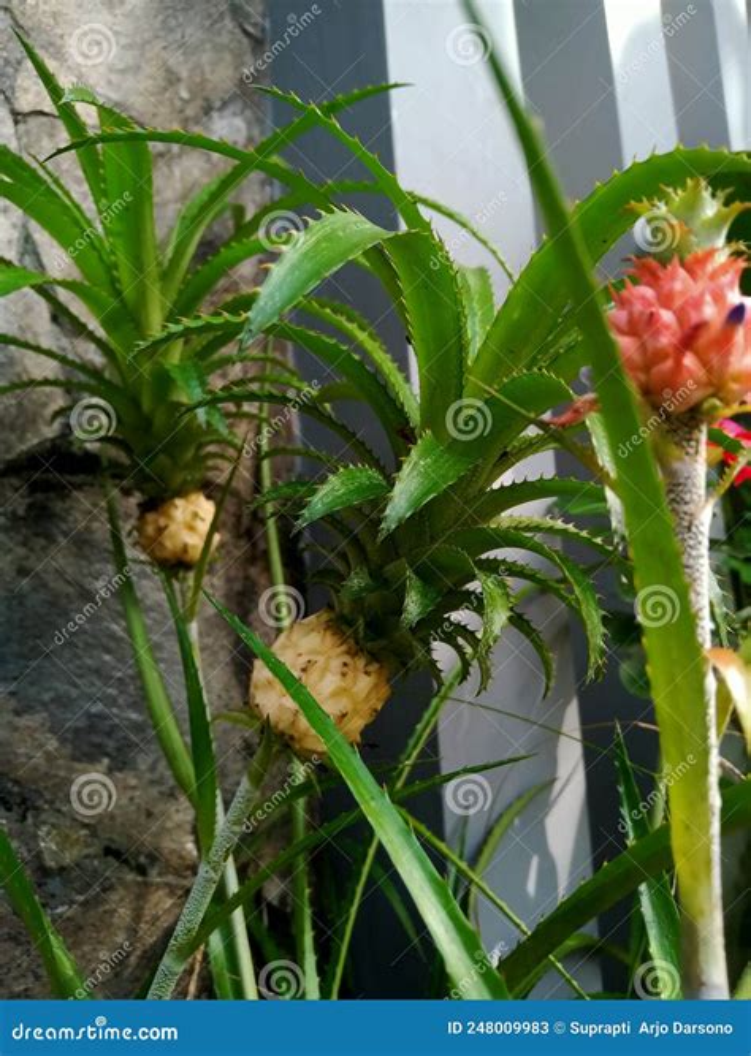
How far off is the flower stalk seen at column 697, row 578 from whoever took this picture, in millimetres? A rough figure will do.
550 millimetres.
